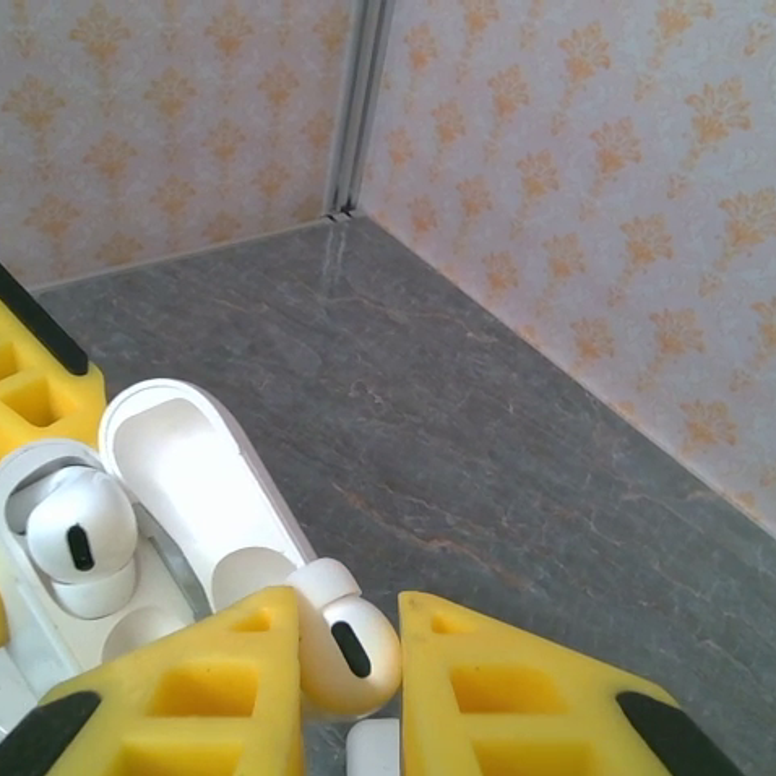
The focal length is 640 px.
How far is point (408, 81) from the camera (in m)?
0.79
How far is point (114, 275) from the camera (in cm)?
69.8
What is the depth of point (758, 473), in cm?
59.4
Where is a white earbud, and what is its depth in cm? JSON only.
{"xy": [80, 534], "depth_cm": 8.9}
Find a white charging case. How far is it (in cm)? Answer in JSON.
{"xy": [181, 455], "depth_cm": 10.4}
